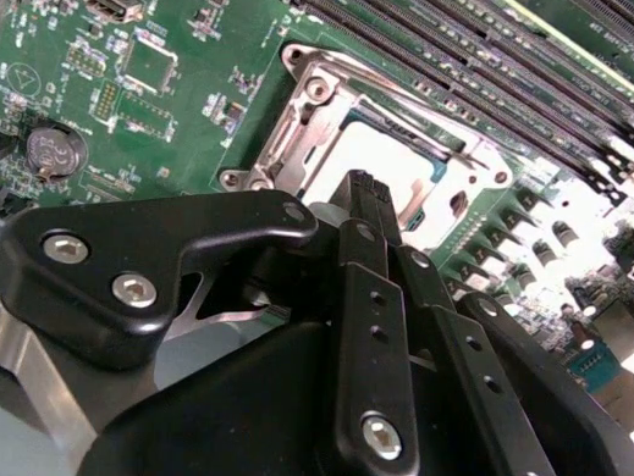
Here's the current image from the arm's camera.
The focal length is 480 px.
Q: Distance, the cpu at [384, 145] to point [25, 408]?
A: In the real scene, the cpu at [384, 145] and point [25, 408] are separated by 14.0cm, point to point.
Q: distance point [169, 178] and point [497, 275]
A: The Euclidean distance from point [169, 178] to point [497, 275] measures 15.1cm.
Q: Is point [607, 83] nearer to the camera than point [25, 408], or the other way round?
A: Looking at point [25, 408] and point [607, 83], the camera sits closer to point [25, 408].
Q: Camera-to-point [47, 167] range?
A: The distance from the camera to point [47, 167] is 19.3cm.
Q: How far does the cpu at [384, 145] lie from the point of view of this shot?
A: Seen from the camera, the cpu at [384, 145] lies at a depth of 18.1cm.
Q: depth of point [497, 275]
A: From the viewpoint of this photo, point [497, 275] is 22.0cm away.
